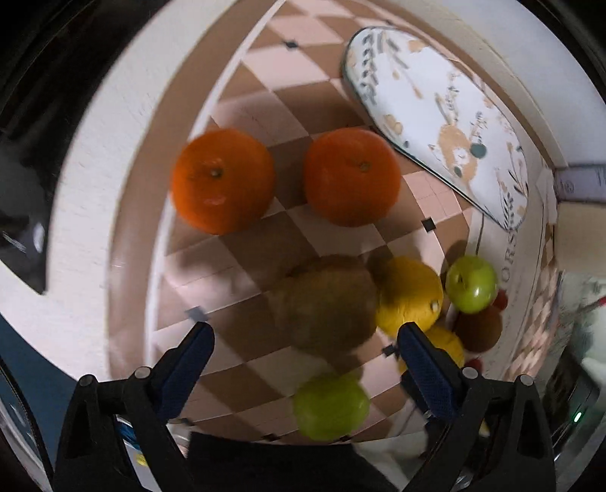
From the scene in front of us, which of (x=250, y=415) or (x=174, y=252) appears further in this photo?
(x=250, y=415)

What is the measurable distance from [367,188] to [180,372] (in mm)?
127

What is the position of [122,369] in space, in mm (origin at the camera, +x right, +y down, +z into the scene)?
(-156, 97, 134)

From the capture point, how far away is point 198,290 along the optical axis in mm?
146

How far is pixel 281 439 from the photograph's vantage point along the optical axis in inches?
6.74

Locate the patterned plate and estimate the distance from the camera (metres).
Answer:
(436, 117), 0.166 metres

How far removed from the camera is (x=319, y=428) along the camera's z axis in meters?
0.14

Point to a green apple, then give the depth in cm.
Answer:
(331, 407), 14.0 cm

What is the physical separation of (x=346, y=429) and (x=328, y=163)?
0.18 m

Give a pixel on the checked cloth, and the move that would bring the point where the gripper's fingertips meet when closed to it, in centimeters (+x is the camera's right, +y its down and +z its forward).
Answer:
(265, 95), offset (-2.9, -15.6, 1.1)

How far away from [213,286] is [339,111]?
0.528 ft

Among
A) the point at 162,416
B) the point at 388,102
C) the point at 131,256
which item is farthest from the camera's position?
the point at 388,102

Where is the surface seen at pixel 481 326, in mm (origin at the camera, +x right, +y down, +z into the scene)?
(180, 71, 179)

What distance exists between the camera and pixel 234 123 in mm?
140

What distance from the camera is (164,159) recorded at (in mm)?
131

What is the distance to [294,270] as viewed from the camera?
0.15 m

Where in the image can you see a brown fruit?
(326, 303)

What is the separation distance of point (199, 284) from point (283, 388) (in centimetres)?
10.4

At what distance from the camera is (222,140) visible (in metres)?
0.10

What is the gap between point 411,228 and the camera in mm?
176

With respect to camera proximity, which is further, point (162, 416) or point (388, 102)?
point (388, 102)
